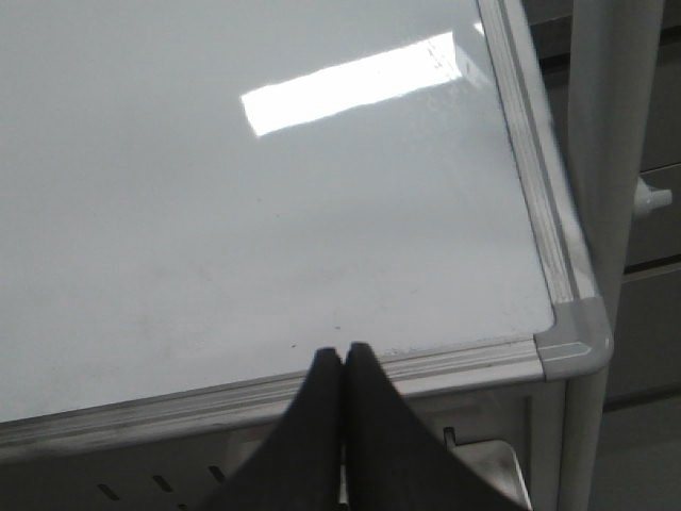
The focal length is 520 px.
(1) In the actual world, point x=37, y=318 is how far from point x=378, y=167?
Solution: 0.183 m
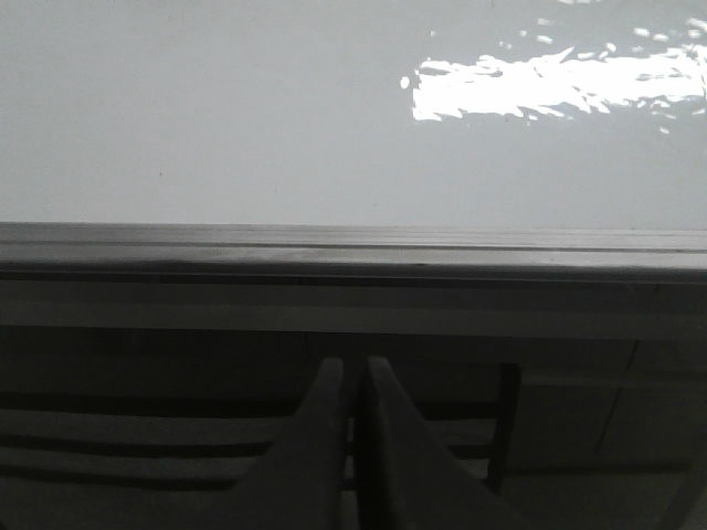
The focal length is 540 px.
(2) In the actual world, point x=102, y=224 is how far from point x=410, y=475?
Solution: 0.204 m
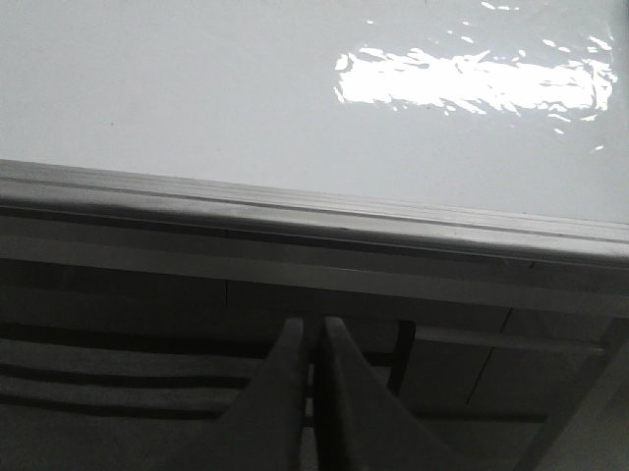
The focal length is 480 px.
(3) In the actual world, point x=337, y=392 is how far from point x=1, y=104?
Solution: 0.234 m
